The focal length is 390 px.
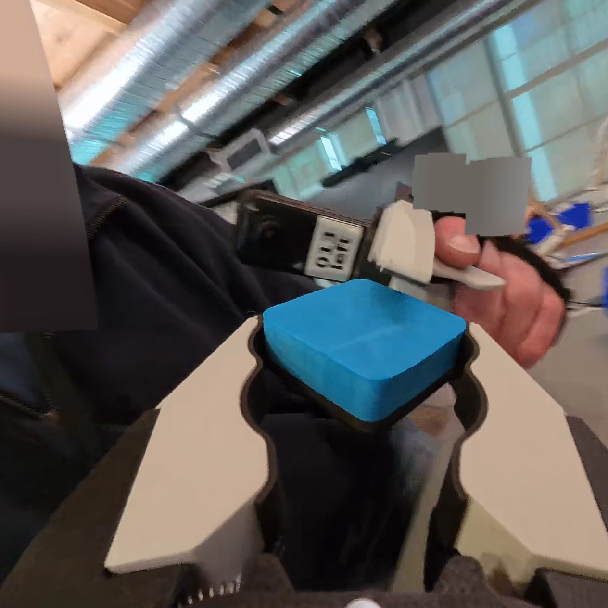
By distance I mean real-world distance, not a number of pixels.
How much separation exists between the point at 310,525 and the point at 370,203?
399.7 cm

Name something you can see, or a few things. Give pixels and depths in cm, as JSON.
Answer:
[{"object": "blue block", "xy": [362, 349], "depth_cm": 10.6}]

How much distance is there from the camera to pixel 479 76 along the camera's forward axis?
472.3cm

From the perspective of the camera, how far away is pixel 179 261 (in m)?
0.36

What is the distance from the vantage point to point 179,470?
0.247 ft

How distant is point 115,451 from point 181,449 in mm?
13

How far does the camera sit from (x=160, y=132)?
4311 mm

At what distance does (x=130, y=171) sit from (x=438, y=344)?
16.724 ft

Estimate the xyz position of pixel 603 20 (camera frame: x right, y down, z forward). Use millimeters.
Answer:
(3135, -2904, 4071)

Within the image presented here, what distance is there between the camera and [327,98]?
188.39 inches

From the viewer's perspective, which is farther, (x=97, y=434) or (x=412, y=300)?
(x=97, y=434)

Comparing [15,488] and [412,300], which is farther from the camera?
[15,488]

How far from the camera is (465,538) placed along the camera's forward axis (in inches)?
2.45

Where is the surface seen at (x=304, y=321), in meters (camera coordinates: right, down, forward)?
(0.001, 0.006, 0.119)

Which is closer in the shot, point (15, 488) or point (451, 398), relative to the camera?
point (15, 488)

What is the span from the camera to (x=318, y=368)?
0.353 feet

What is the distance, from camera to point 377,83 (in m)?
4.63

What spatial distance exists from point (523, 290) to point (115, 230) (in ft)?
1.03
